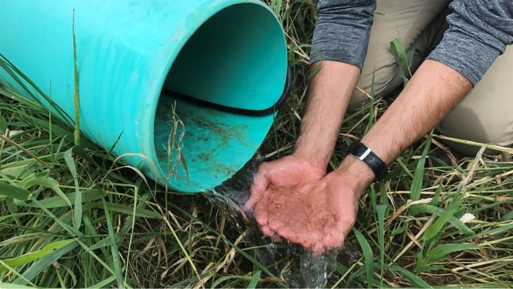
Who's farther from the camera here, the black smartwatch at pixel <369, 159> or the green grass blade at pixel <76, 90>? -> The black smartwatch
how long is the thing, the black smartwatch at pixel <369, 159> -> 6.6 cm
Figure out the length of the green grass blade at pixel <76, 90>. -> 16.7 cm
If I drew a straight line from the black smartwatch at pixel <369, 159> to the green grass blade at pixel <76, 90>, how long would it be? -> 41.1 cm
